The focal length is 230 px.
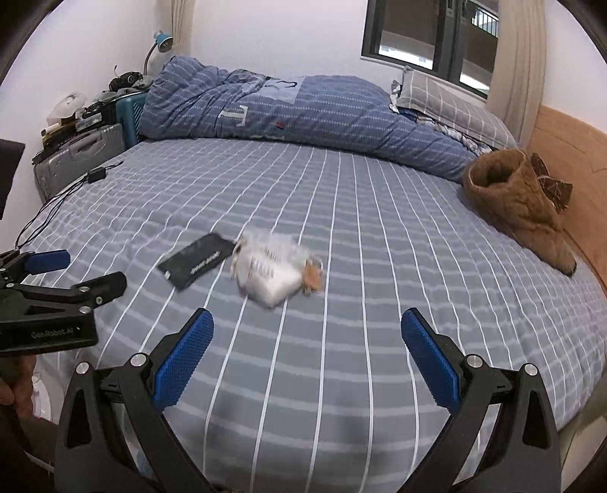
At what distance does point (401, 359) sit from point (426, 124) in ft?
2.962

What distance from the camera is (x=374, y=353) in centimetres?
22.6

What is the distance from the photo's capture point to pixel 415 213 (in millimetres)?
512

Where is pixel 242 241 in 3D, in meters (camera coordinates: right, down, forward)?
(-0.088, -0.007, 0.303)

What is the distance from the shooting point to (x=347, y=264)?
1.111ft

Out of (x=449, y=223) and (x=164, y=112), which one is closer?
(x=449, y=223)

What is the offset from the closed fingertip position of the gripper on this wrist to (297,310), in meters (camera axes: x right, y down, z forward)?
(-0.015, 0.039, 0.140)

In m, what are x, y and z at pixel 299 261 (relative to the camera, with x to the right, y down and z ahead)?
(-0.013, 0.019, 0.299)

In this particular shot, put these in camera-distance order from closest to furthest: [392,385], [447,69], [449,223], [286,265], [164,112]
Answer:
1. [392,385]
2. [286,265]
3. [449,223]
4. [164,112]
5. [447,69]

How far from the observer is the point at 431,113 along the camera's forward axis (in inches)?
29.39

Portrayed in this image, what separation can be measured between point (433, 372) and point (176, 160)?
2.632 feet

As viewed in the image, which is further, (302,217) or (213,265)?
(302,217)

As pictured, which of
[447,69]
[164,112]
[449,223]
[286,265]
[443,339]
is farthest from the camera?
[447,69]

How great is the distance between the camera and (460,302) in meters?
0.296

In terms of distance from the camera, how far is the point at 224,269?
0.304m

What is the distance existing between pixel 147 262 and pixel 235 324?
6.64 inches

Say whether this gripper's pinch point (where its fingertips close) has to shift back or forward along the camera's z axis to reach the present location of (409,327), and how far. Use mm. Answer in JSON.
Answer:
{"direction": "back", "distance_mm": 30}

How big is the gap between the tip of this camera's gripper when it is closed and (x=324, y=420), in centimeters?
12.2

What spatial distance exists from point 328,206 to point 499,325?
0.398 m

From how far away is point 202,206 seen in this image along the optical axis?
1.366 ft

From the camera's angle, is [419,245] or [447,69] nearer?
[419,245]

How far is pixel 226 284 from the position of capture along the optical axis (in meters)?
0.286

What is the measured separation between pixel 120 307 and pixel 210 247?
0.160 meters

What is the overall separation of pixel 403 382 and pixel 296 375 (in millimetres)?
110

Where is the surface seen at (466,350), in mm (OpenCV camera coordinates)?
(203, 133, 230)

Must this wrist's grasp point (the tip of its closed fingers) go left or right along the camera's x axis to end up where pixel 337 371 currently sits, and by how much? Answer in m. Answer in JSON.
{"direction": "right", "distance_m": 0.026}

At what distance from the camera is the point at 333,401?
18.0cm
